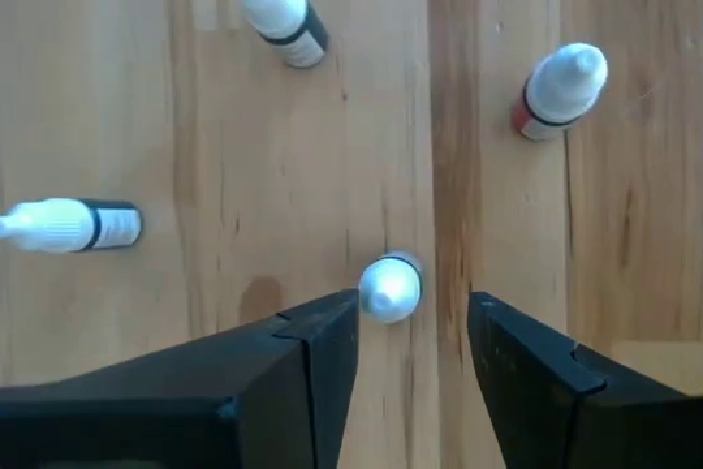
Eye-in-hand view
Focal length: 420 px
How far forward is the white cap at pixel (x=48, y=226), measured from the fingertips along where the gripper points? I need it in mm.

26 millimeters

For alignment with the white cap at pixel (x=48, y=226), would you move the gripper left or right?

left

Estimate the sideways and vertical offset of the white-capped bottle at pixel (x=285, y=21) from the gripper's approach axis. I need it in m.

0.038 meters left / 0.072 meters up

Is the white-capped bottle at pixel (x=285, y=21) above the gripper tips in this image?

yes

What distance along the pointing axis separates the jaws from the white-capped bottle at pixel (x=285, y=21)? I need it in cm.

4.3 centimeters

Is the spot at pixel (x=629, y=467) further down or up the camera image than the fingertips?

down

